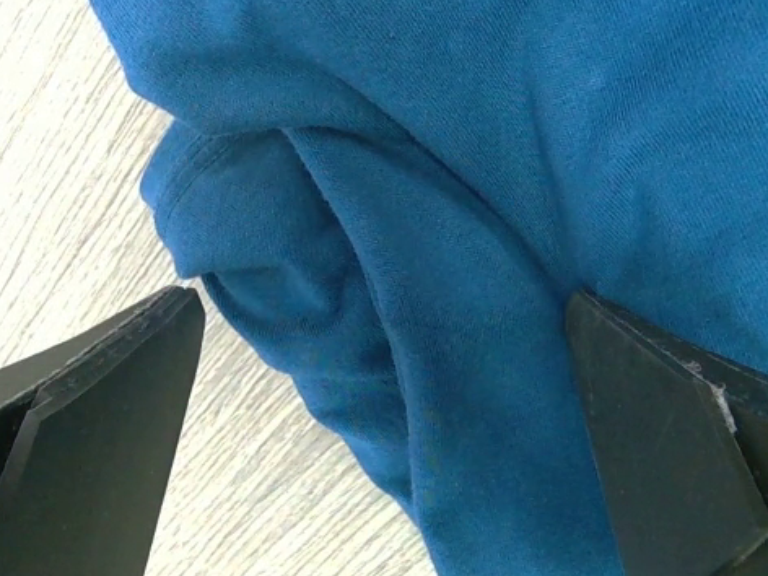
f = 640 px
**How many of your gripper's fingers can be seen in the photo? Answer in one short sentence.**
Two of my gripper's fingers can be seen.

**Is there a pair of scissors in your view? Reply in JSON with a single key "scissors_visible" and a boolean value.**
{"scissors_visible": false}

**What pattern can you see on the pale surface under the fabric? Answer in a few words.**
Streaky wood grain

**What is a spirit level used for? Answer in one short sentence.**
A spirit level is used to check whether a surface is perfectly horizontal or vertical.

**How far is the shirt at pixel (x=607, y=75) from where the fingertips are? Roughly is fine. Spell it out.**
Seven centimetres.

